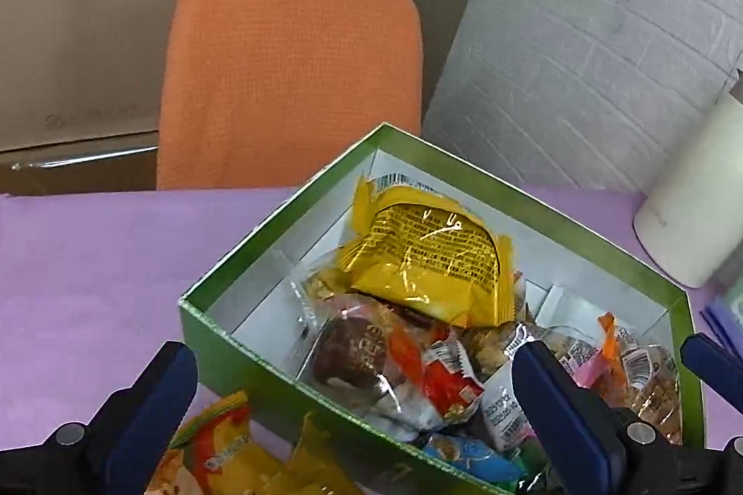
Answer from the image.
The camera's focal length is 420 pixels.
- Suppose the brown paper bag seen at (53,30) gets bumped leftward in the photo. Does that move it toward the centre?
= no
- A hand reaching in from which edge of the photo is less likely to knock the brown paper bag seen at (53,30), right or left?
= right
